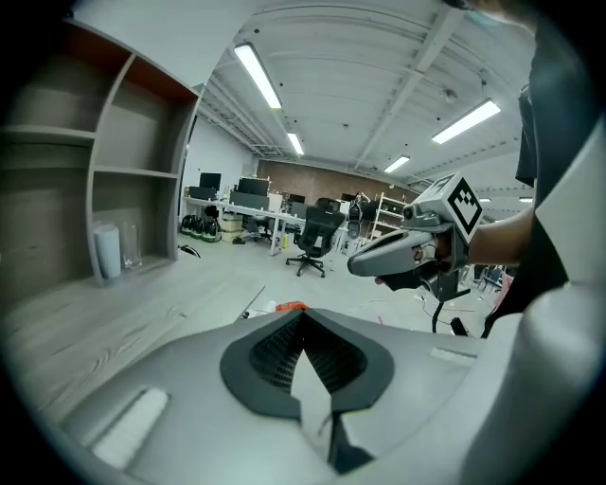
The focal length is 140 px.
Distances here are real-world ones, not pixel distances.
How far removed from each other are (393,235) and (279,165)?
5.309 metres

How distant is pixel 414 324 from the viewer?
1.271m

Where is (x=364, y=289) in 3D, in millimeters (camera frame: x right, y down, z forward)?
(926, 750, 1989)

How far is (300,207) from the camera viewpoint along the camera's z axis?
2303 mm

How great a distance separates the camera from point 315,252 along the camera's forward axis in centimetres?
200.4

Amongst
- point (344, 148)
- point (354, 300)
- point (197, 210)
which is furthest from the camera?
point (344, 148)

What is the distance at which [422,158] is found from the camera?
270.5 centimetres

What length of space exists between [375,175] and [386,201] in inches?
39.33

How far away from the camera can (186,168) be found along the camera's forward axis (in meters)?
2.542

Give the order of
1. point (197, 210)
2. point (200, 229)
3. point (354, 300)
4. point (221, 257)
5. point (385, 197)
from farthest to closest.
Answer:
point (385, 197) > point (197, 210) > point (200, 229) > point (221, 257) > point (354, 300)

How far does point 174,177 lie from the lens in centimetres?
32.6

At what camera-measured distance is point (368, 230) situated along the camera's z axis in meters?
4.717

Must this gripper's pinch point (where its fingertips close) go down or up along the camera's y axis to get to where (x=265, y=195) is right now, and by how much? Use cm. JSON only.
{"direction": "up", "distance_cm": 83.9}

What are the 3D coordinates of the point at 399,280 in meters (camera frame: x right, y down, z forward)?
(0.148, 0.063, 0.190)

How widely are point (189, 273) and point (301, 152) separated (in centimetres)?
447.5

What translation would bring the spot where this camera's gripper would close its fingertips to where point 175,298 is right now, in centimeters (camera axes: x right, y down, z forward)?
(-29.9, 8.3, 14.1)

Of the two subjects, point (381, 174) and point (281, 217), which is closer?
point (281, 217)

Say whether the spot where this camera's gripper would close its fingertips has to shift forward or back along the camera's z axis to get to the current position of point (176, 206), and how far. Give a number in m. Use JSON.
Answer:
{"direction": "forward", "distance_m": 0.254}

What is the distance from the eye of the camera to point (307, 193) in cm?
477.8

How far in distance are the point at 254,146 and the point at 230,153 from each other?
84.4cm

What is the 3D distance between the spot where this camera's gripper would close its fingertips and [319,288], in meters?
1.820

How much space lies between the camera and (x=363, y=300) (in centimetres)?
168.5

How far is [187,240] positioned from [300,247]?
2232mm

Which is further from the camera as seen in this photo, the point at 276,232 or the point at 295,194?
the point at 295,194

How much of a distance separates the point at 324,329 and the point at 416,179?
18.420 ft

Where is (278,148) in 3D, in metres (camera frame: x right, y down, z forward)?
(-0.791, -3.071, 4.291)

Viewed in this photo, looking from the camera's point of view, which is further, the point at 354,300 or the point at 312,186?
the point at 312,186
